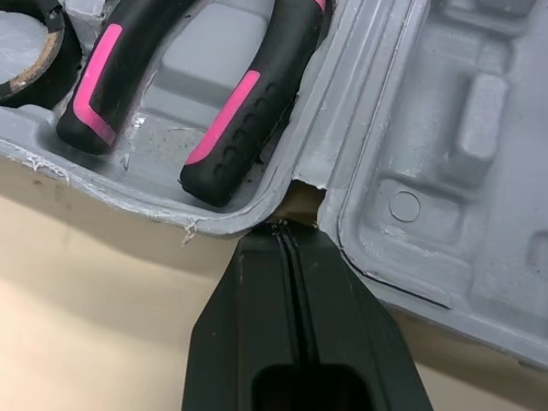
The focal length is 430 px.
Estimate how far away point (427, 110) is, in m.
0.108
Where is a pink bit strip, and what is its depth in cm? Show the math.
Position in the image: (245, 85)
Edges: (193, 163), (256, 71)
Span in the image = √((256 − 193)² + (163 − 71)²) = 112 px
Real span ≈ 2.7 cm
Depth = focal length × real span ÷ span in the image = 430 × 2.7 ÷ 112 = 10.4 cm
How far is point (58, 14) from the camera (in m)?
0.118
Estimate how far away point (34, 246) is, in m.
0.109
